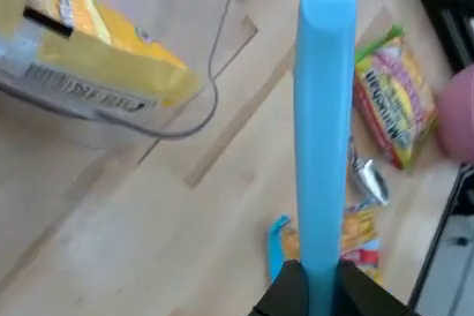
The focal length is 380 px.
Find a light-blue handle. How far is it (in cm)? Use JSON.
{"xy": [325, 23], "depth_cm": 8.8}
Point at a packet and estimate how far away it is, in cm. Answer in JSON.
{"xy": [392, 93], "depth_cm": 41.3}
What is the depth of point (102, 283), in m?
0.250
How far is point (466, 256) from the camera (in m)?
2.421
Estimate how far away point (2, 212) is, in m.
0.216
